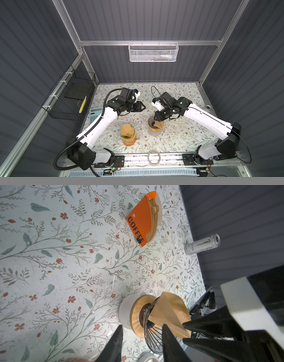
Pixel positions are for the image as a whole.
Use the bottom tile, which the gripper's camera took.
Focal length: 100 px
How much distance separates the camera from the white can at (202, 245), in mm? approx. 468 mm
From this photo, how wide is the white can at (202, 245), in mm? approx. 54 mm
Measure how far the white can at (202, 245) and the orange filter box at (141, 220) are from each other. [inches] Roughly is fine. approx. 13 in
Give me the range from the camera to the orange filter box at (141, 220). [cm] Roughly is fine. approx. 32 cm
